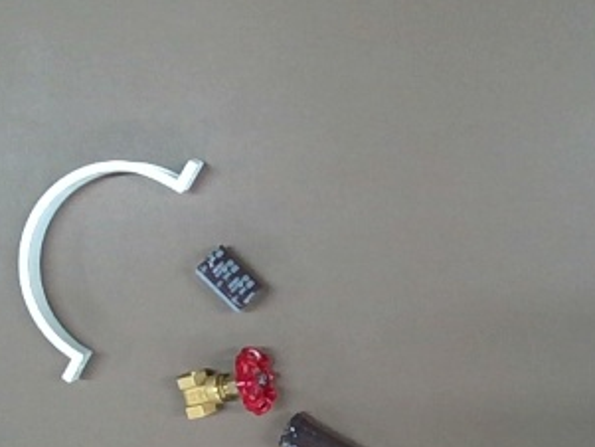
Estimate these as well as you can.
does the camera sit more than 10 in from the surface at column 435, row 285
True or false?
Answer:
true
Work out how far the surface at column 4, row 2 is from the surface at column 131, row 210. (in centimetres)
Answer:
Best guess: 18.4 cm.
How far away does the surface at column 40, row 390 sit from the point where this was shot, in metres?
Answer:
It's about 0.615 m away.
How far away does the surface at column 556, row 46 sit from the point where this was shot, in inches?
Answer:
Maybe 23.3 in.
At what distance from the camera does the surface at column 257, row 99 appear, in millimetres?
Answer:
Somewhere near 604 mm.
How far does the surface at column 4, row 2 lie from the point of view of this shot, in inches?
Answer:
Maybe 24.2 in.
